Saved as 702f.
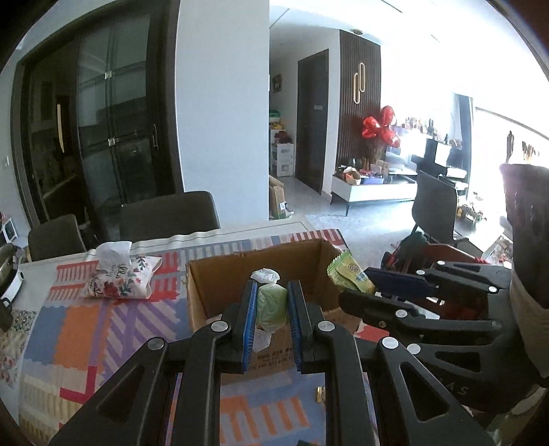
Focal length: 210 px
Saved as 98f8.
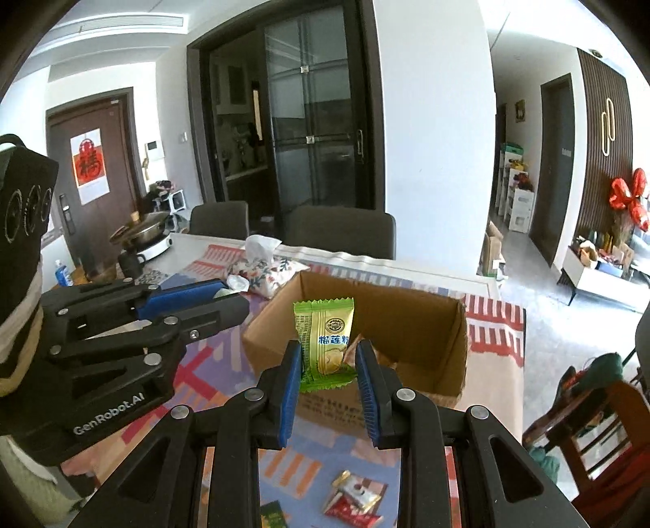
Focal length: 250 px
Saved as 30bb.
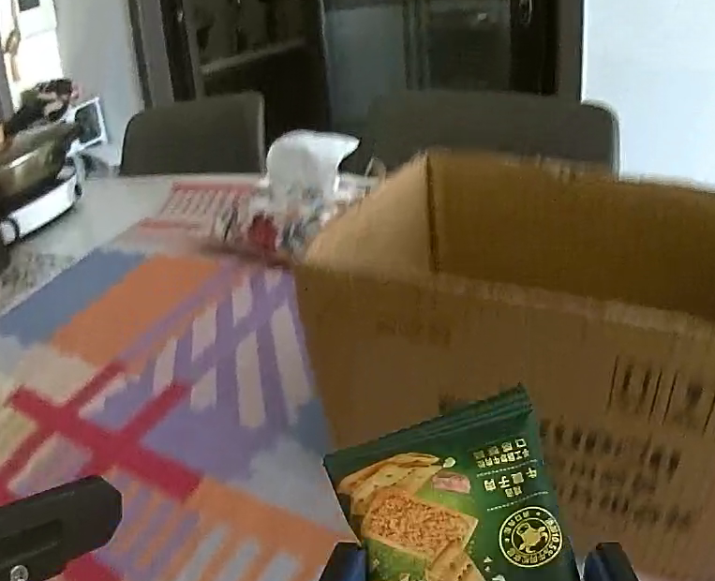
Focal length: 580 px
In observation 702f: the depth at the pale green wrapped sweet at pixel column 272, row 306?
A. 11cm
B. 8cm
A.
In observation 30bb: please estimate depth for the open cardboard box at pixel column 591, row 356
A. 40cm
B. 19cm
B.
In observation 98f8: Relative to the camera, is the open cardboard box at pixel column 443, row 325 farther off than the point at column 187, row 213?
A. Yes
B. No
B.
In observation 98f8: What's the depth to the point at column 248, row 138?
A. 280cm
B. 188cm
A.
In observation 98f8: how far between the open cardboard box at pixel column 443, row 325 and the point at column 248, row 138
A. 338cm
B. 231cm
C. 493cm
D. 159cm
A.
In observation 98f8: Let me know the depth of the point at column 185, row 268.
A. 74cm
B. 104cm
A.
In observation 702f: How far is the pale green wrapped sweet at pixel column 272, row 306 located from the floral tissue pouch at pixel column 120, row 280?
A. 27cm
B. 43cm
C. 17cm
B.
